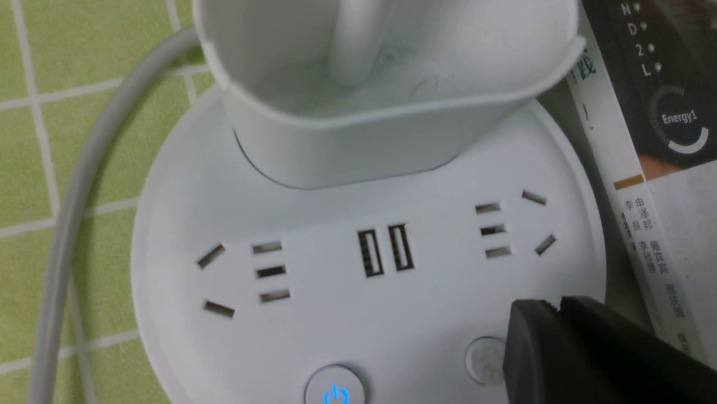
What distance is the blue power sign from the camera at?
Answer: 128 millimetres
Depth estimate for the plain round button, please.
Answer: 136 millimetres
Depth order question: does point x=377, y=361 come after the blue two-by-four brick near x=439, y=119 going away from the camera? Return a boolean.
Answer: There isn't a blue two-by-four brick in this view.
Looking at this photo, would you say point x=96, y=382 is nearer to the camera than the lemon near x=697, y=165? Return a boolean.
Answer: I don't see any lemon in this image.
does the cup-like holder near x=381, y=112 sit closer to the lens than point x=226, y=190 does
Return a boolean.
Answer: true
